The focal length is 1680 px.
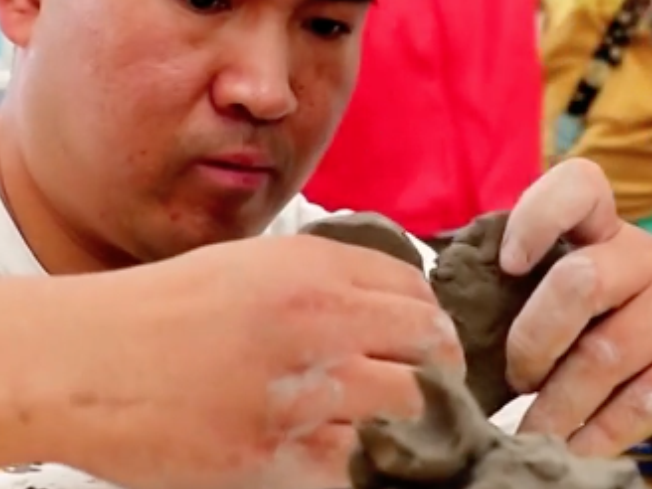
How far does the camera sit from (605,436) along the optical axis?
3.26ft

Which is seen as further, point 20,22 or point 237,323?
point 20,22

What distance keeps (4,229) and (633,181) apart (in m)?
1.49

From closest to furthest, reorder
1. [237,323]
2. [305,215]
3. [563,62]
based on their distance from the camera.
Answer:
[237,323]
[305,215]
[563,62]

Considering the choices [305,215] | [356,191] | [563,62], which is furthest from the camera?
[563,62]

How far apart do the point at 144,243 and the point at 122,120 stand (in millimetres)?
108

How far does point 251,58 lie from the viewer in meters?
1.10

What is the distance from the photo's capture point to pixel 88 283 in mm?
844

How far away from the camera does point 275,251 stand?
2.75ft

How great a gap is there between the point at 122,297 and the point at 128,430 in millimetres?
64

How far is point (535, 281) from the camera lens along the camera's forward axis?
1010 millimetres

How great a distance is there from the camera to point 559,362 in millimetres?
1002

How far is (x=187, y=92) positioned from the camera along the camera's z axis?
111cm

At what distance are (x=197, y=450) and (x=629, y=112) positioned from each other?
183cm

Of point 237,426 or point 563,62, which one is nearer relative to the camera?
point 237,426

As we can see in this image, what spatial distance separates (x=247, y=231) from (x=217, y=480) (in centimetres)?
38

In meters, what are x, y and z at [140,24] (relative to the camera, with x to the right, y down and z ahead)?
(-0.12, -0.15, 1.11)

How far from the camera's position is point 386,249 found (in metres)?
0.96

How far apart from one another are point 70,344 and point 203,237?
1.12 ft

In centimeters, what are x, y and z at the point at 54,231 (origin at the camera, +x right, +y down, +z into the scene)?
(-20, -1, 126)

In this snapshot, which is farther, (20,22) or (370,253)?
(20,22)

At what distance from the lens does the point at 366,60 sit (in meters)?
1.95

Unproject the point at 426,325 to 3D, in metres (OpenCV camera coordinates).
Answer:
(0.05, 0.04, 0.85)
